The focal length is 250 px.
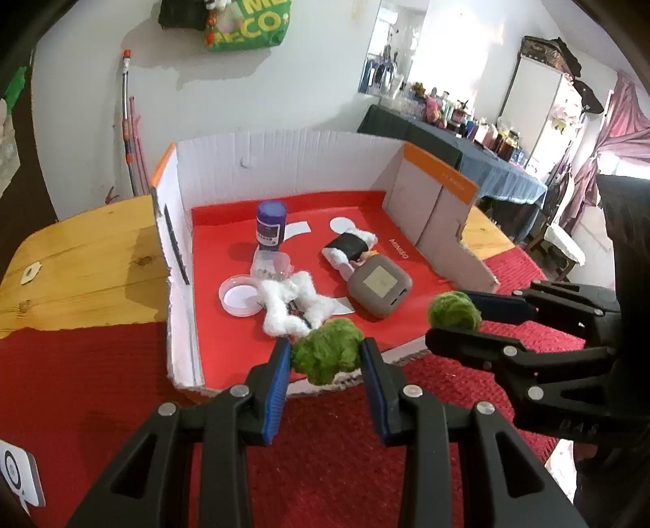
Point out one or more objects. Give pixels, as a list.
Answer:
- green bag [248, 22]

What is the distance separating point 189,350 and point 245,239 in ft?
0.459

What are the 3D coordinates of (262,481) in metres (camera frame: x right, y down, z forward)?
(-0.041, 0.129, 0.118)

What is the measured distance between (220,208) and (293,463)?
0.255m

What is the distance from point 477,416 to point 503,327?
24.0 centimetres

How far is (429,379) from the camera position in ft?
0.610

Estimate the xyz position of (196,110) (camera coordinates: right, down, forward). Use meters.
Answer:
(-0.582, -0.770, 0.811)

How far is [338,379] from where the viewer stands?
13.8 centimetres

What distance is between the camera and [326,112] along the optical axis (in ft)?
3.504

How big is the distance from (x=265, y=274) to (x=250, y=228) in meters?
0.087

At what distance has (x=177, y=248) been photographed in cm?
18.0

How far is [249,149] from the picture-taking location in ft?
0.737

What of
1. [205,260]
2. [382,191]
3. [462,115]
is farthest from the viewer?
[462,115]

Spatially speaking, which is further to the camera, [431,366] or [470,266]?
[470,266]

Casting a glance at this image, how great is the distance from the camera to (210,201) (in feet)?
0.801

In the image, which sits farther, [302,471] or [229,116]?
[229,116]

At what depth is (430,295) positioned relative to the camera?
23.8 cm

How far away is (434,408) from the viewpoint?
0.219 ft
